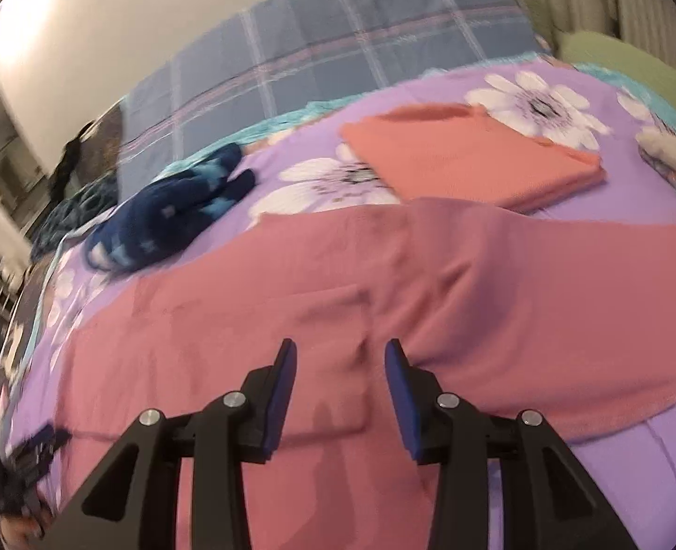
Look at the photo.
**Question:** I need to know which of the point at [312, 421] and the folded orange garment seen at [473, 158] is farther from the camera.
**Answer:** The folded orange garment seen at [473, 158] lies farther out.

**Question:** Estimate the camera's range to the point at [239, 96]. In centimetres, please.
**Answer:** About 67.3 cm from the camera.

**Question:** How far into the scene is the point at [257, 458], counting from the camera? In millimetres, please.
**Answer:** 63 mm from the camera.

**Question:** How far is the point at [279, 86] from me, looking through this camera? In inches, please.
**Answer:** The camera is 25.9 in from the point at [279, 86].

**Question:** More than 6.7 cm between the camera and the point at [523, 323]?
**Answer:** yes

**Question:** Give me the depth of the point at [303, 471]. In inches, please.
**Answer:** Approximately 4.6 in.

